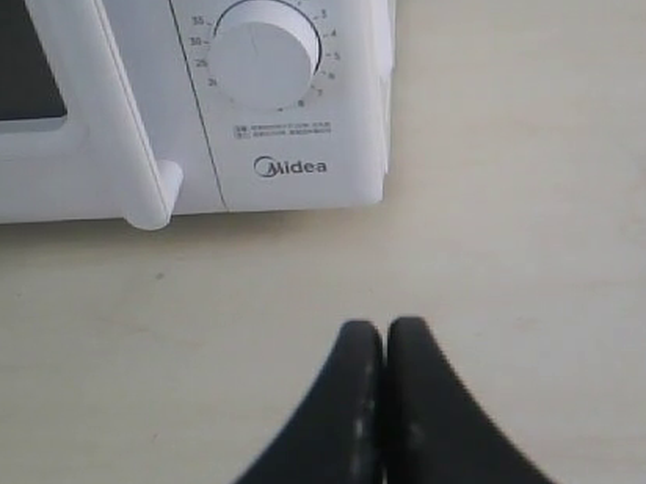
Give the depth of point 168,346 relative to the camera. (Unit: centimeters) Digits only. 36.5
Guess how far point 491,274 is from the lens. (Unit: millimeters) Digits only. 371
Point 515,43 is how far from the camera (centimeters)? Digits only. 54.2
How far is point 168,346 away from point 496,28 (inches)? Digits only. 13.7
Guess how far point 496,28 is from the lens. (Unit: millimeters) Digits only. 563
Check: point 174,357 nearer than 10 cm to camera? No.
